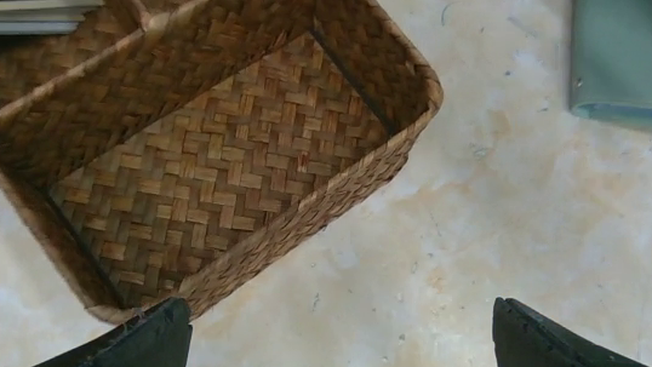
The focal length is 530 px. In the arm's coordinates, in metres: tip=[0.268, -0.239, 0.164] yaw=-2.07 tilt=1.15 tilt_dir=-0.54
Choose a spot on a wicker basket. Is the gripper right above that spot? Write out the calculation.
Wicker basket: at (182, 130)
Going straight down, the gripper lands at: (314, 352)
Offset right in the picture ≈ -0.081 m
Offset up in the picture ≈ 0.127 m
Picture right, in the arm's axes = (cos(yaw), sin(yaw)) = (cos(-2.07), sin(-2.07)) = (-0.479, -0.878)
Picture up, in the arm's axes = (-sin(yaw), cos(yaw)) = (0.878, -0.479)
Move = offset right × picture right + offset up × picture up = -0.081 × (-0.479, -0.878) + 0.127 × (0.878, -0.479) = (0.150, 0.010) m
Target = tip + move = (0.268, -0.239) + (0.150, 0.010) = (0.418, -0.229) m
Length of the move = √(0.150² + 0.010²) = 0.150 m
Lined up (within 0.02 m)? 0.150 ≥ 0.02, so no
